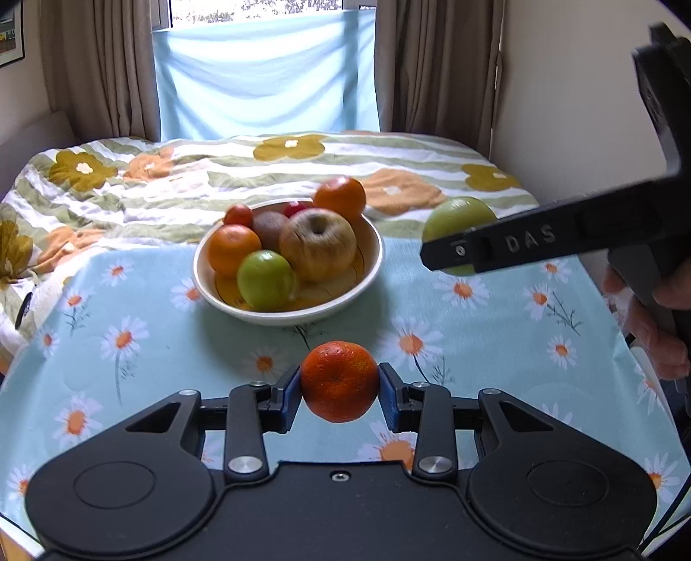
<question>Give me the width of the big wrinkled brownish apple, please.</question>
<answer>2.7 inches</answer>
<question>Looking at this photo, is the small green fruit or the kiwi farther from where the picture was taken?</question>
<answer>the kiwi</answer>
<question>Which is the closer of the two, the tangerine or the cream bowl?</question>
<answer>the tangerine</answer>
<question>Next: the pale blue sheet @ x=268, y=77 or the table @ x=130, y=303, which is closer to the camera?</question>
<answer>the table</answer>
